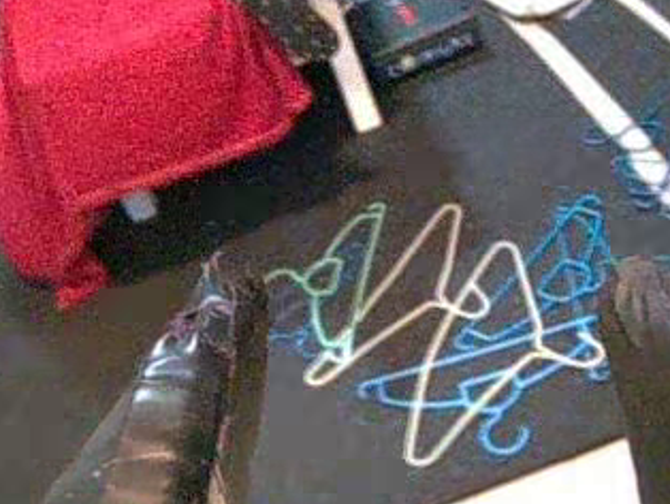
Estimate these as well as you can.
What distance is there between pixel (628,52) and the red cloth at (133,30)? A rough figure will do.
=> Approx. 81 centimetres.
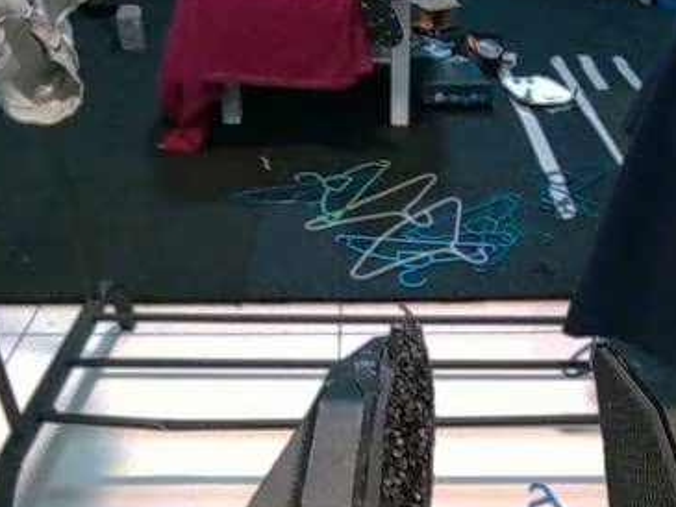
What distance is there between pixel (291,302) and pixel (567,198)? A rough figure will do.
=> Approx. 68 centimetres.
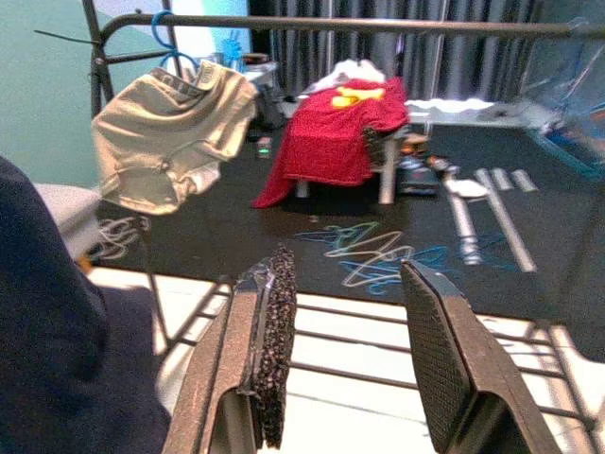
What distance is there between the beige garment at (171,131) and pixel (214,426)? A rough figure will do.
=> Approx. 67 centimetres.
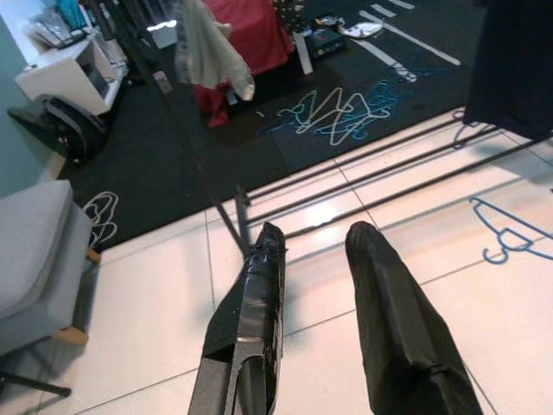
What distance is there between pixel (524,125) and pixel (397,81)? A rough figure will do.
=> Approx. 69 centimetres.
